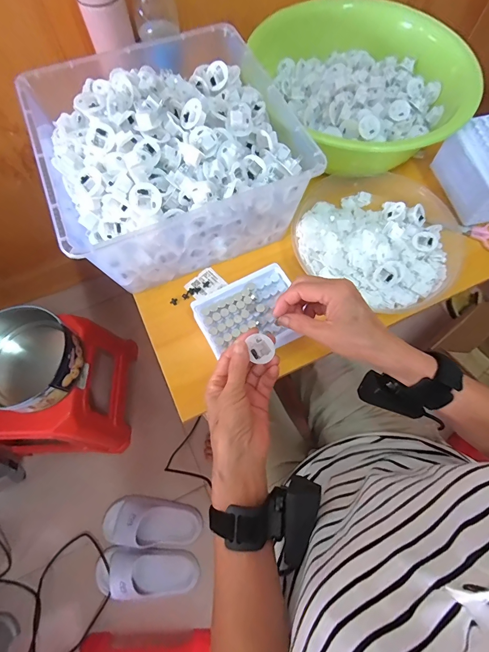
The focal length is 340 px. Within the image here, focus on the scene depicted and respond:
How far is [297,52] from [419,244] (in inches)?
16.16

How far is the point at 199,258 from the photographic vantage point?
460 millimetres

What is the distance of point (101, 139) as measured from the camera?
37.8cm

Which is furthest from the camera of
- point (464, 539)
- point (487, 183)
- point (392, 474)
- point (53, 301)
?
point (53, 301)

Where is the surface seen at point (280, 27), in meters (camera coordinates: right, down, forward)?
(0.059, -0.486, 0.546)

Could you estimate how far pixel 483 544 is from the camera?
190mm

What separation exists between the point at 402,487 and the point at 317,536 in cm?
8.3

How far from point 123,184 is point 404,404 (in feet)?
1.279

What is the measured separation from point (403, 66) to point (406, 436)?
23.23 inches

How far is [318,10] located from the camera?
1.756 ft

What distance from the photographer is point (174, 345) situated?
449 millimetres

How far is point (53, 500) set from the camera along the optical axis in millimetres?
891

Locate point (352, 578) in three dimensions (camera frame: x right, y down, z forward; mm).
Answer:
(68, 160, 213)

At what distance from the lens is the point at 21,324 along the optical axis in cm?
65.3

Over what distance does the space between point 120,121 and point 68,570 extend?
0.930 m

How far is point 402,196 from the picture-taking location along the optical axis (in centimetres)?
52.2

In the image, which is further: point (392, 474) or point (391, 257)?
point (391, 257)

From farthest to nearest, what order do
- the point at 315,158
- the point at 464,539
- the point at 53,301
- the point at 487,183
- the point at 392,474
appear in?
1. the point at 53,301
2. the point at 487,183
3. the point at 315,158
4. the point at 392,474
5. the point at 464,539

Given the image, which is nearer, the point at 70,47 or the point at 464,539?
the point at 464,539

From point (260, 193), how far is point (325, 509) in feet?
1.091

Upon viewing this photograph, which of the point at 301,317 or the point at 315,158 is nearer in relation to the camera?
the point at 301,317

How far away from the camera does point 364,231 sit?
490 millimetres

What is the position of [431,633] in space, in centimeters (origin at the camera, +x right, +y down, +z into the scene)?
(9.1, 14.9, 16.3)
